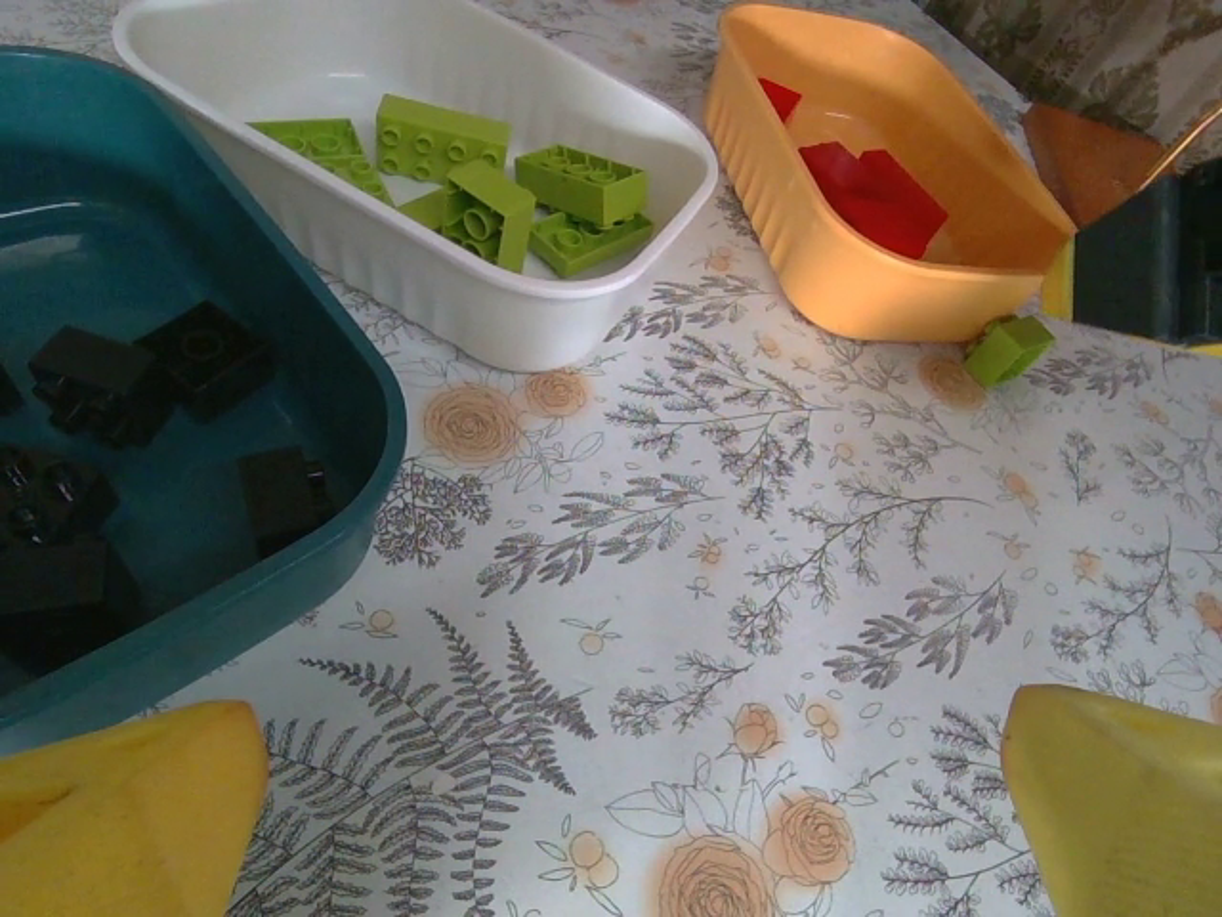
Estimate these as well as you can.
Q1. how long is the lime green lego located at column 426, row 142
Give it in cm.
A1. 6.2 centimetres

Q2. Find which of the orange plastic tub located at column 875, row 90 and the lime green lego located at column 426, row 142 lies farther from the camera.
A2. the orange plastic tub

Q3. Estimate the lime green lego located at column 426, row 142's real width, not how big it looks in the image. Give it in cm.
A3. 3.5 centimetres

Q4. What is the distance between the lime green lego located at column 426, row 142 and the dark teal plastic tub located at column 128, row 228, measured point to point (cm)?
A4. 13.7 centimetres

